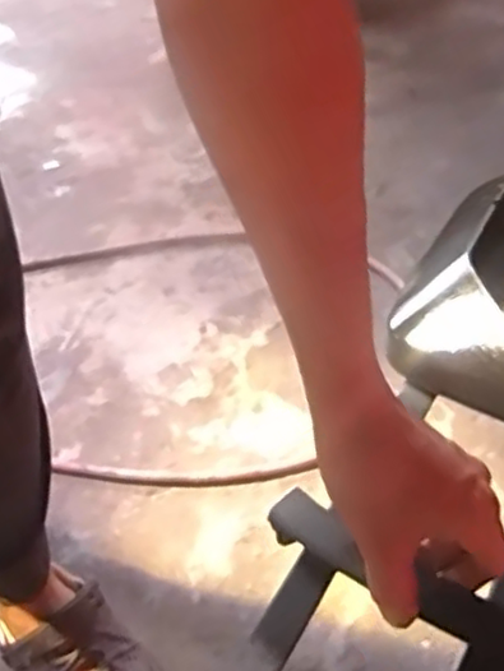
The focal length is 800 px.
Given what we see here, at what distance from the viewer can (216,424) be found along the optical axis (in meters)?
0.99

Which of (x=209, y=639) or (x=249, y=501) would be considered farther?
(x=249, y=501)

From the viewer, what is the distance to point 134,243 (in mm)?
1247

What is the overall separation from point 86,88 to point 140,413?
815mm

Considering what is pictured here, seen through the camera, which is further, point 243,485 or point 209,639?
point 243,485

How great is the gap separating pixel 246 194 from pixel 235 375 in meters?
0.68

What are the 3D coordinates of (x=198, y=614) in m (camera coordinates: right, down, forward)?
(-0.056, 0.288, 0.817)

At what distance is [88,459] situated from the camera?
0.95 m

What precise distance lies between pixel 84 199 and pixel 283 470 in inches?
24.66

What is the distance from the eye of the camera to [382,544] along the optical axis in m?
0.42

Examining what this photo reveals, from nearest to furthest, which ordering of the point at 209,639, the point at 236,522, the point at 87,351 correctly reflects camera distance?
the point at 209,639, the point at 236,522, the point at 87,351

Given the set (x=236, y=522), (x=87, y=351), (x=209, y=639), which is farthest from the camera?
(x=87, y=351)

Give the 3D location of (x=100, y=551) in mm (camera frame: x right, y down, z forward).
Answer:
(-165, 234, 856)

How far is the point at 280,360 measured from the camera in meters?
1.05

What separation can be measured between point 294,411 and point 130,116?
748 mm

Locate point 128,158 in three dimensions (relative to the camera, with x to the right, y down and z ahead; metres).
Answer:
(-0.219, -0.311, 1.406)

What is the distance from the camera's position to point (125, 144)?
1.43 metres

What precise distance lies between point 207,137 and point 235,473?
62.3cm

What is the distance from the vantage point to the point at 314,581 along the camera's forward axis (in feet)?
1.56

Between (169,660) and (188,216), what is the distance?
723 millimetres

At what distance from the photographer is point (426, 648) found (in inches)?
31.10

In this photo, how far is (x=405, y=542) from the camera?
16.57 inches
